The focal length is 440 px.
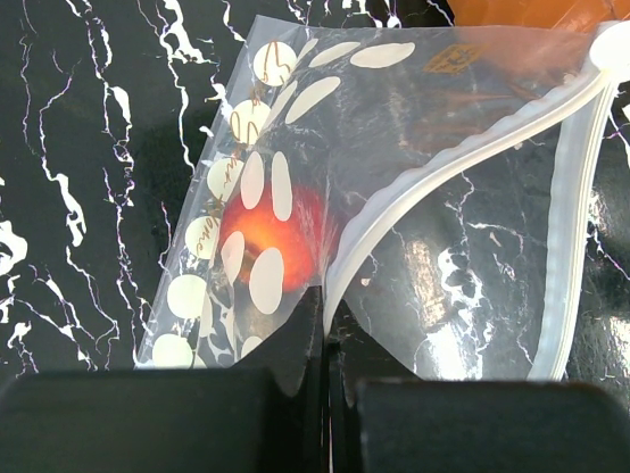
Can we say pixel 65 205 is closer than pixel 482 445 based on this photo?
No

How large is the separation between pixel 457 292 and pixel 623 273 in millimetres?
110

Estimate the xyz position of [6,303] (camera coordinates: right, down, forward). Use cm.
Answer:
(-22.0, 4.8, 32.1)

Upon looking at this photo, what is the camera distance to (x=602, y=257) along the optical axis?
0.932 ft

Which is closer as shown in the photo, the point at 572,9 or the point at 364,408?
the point at 364,408

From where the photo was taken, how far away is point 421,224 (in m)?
0.296

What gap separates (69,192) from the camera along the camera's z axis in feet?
1.044

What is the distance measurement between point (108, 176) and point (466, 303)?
26.2cm

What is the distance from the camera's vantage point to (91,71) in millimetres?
318

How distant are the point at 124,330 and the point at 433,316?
0.214 meters

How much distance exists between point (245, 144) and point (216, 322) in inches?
4.83

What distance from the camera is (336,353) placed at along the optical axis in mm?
93

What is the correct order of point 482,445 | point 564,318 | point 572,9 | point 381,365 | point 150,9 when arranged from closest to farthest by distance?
point 482,445, point 381,365, point 572,9, point 564,318, point 150,9

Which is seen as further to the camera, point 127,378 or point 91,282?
point 91,282

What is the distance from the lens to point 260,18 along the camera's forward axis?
1.010ft

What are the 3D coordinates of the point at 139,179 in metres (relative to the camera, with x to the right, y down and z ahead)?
(-0.122, -0.040, 0.314)

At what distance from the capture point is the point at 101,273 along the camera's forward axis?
0.315 m

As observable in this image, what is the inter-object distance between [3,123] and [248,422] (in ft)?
1.225

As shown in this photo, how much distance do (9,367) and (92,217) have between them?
0.123 m

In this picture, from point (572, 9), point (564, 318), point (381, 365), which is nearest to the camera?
point (381, 365)

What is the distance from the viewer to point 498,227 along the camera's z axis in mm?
291

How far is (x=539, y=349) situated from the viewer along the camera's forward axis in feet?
0.941

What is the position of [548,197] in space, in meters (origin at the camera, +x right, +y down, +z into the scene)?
(0.156, -0.026, 0.288)
